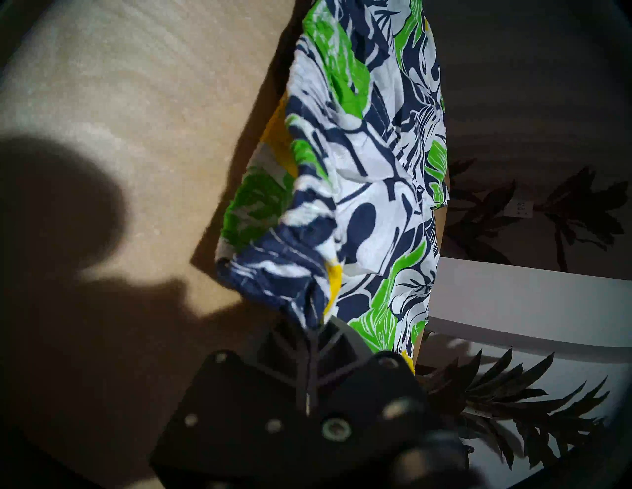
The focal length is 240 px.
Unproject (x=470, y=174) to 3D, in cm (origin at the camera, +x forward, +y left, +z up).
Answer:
(114.2, -81.2, 35.1)

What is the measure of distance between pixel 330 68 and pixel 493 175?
4.665 feet

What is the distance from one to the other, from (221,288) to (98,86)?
0.076m

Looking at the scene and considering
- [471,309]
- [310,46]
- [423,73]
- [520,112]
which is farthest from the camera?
[520,112]

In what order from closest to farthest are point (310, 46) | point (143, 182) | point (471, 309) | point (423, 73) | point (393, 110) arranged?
point (143, 182), point (310, 46), point (393, 110), point (423, 73), point (471, 309)

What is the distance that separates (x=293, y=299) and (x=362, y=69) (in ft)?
0.407

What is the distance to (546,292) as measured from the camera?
0.586 metres

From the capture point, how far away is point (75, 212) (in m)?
0.051

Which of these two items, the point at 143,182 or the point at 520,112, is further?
the point at 520,112

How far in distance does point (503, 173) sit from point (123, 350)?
151.7 cm

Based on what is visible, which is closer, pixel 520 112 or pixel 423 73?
pixel 423 73

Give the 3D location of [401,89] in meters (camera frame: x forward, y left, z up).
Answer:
(0.152, -0.061, 0.105)

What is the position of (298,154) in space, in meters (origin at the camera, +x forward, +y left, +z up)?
(0.077, 0.004, 0.029)

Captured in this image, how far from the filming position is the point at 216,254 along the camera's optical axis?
0.086m

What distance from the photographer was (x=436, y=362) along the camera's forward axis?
3.672ft

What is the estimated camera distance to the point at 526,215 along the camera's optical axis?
36.63 inches

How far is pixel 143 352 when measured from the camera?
0.226 feet

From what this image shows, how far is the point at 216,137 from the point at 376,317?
0.182m

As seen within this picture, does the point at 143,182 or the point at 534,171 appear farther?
the point at 534,171

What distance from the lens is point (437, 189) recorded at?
0.342 m

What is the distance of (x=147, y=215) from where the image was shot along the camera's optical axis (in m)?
0.067

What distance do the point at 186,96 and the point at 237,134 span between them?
2.3 centimetres

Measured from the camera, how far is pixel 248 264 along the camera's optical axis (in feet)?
0.259
